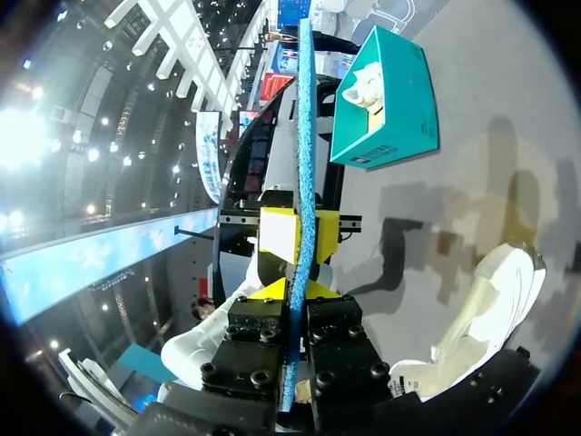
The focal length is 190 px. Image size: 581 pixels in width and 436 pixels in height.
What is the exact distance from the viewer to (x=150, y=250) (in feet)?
15.49

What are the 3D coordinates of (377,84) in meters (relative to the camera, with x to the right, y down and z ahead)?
(0.225, -0.342, 0.410)

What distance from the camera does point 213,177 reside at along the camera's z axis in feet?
18.70

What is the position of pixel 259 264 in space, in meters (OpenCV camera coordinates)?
(-0.038, 0.059, 0.197)

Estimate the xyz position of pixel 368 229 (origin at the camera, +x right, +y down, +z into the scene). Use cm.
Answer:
(23.9, 6.5, 59.4)

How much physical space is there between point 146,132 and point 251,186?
4177 millimetres

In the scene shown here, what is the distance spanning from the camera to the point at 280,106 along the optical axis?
8.246ft

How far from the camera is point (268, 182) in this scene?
8.413ft

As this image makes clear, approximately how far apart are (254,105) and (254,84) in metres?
0.99

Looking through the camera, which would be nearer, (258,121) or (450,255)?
(450,255)

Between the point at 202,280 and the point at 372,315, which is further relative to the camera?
the point at 202,280

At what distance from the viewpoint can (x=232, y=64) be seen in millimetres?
5540

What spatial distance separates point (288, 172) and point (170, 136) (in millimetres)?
4736

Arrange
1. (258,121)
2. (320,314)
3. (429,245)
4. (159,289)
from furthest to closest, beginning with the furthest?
(159,289), (258,121), (429,245), (320,314)

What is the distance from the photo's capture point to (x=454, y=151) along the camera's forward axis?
0.25 metres

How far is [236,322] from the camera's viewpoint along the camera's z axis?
7.3 cm

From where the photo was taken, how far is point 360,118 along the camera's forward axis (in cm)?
63.9

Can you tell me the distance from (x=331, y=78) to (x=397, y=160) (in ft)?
9.82

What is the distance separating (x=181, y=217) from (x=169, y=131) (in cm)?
287.3

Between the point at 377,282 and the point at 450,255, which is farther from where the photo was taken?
the point at 377,282

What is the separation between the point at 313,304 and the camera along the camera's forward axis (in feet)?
0.27

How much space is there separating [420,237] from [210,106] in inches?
289.31

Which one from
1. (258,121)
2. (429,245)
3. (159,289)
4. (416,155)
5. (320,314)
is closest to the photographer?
(320,314)
